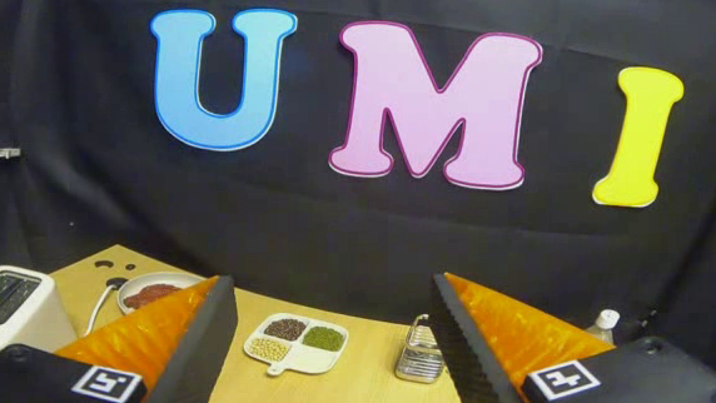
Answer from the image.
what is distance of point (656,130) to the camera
0.601 metres
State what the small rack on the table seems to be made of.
The small rack seems to be made of metal.
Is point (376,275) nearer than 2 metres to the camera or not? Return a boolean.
true
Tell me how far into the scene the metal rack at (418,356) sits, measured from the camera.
0.614 metres
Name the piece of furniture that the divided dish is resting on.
a wooden table
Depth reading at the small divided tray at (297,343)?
0.661 metres
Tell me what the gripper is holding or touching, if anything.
The gripper is open and isn't holding anything.
